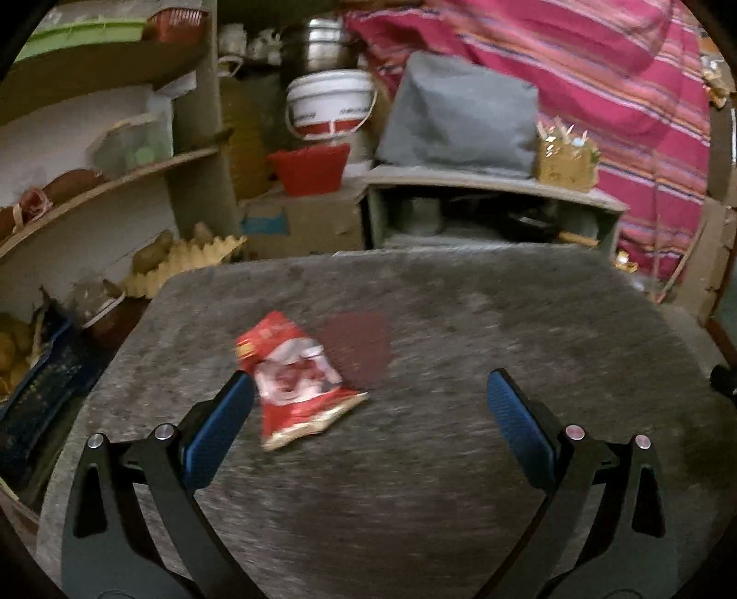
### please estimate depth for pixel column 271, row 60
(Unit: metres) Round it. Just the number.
0.76

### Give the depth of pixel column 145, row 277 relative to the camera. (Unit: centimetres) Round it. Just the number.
55

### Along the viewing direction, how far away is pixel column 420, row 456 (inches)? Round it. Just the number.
6

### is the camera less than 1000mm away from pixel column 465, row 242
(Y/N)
Y.

